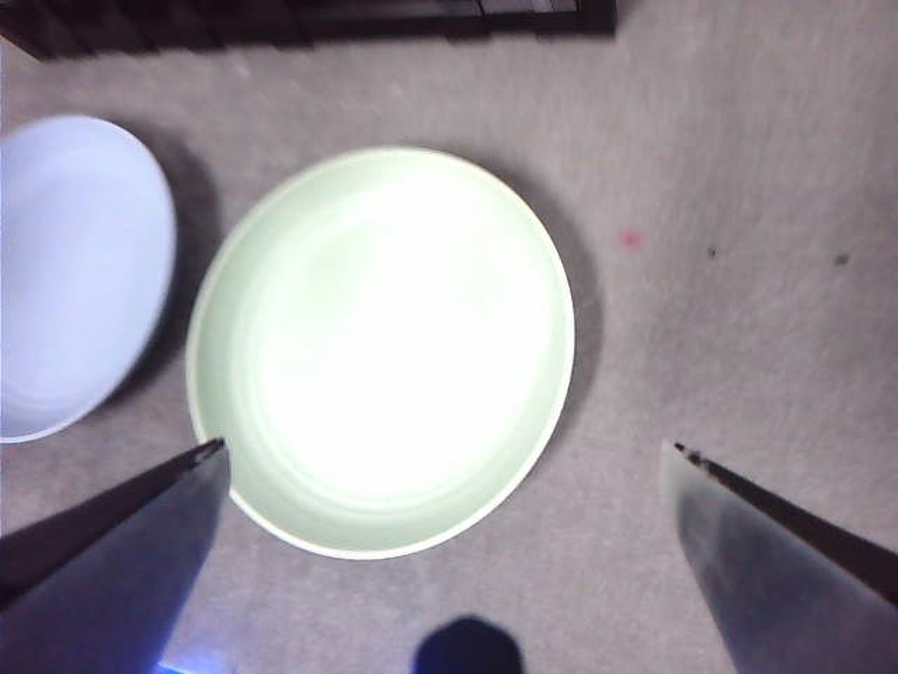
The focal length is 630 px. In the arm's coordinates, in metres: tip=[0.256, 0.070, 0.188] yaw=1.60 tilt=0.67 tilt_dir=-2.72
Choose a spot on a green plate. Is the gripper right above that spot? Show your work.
Green plate: at (380, 350)
Where the gripper would land: (570, 492)
Gap right in the image ≈ -0.096 m
Gap up in the image ≈ 0.071 m
Image right, in the arm's axes = (cos(yaw), sin(yaw)) = (cos(1.60), sin(1.60)) = (-0.029, 1.000)
Image up, in the arm's axes = (-sin(yaw), cos(yaw)) = (-1.000, -0.029)
Move = gap right · image right + gap up · image up = -0.096 · (-0.029, 1.000) + 0.071 · (-1.000, -0.029) = (-0.068, -0.098) m
New position = tip + move = (0.256, 0.070) + (-0.068, -0.098) = (0.188, -0.028) m
Distance to move = √((-0.068)² + (-0.098)²) = 0.119 m
Lined up (within 0.02 m)? 0.119 ≥ 0.02, so no
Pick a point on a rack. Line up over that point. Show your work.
Rack: at (309, 21)
Where the gripper would land: (570, 492)
Gap right in the image ≈ -0.139 m
Gap up in the image ≈ 0.261 m
Image right, in the arm's axes = (cos(yaw), sin(yaw)) = (cos(1.60), sin(1.60)) = (-0.029, 1.000)
Image up, in the arm's axes = (-sin(yaw), cos(yaw)) = (-1.000, -0.029)
Move = gap right · image right + gap up · image up = -0.139 · (-0.029, 1.000) + 0.261 · (-1.000, -0.029) = (-0.257, -0.147) m
New position = tip + move = (0.256, 0.070) + (-0.257, -0.147) = (-0.001, -0.077) m
Distance to move = √((-0.257)² + (-0.147)²) = 0.296 m
Lined up already (within 0.02 m)? 0.296 ≥ 0.02, so no
